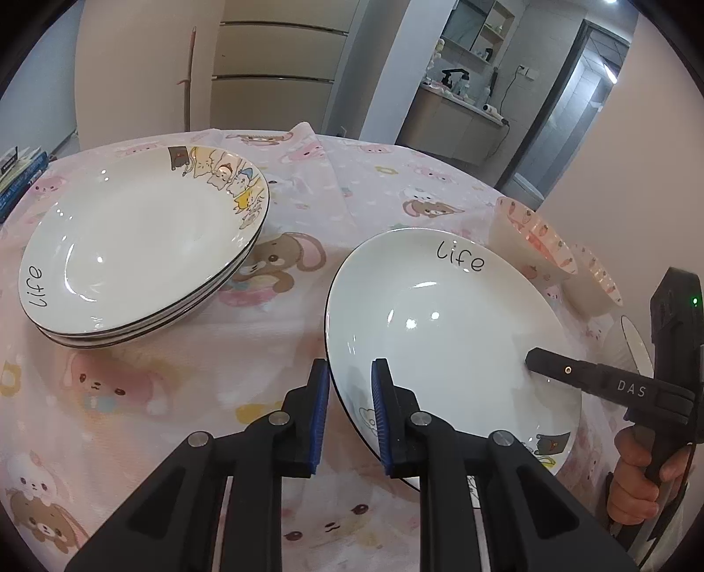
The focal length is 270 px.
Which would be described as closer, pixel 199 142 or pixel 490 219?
pixel 199 142

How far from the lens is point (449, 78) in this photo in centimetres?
136.0

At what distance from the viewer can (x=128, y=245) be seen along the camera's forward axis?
5.93 inches

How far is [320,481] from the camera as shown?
108 millimetres

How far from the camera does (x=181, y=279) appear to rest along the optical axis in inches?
5.74

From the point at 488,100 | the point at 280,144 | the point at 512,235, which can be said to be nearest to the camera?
the point at 512,235

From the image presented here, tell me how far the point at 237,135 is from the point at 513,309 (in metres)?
0.399

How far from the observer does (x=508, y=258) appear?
0.241 m

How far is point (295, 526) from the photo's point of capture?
90 mm

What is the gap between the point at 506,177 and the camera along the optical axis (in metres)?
1.752

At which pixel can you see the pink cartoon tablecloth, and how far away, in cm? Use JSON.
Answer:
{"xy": [361, 185], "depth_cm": 29.5}

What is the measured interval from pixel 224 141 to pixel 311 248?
250mm

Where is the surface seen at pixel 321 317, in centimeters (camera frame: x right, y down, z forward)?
(-1.8, 1.3, 16.7)

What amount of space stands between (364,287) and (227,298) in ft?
0.286

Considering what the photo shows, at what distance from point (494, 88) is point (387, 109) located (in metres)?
1.228

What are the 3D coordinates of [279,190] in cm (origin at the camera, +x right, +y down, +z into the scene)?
(-6.2, -9.2, 21.6)

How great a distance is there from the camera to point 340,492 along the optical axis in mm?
107

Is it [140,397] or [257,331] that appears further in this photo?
[257,331]
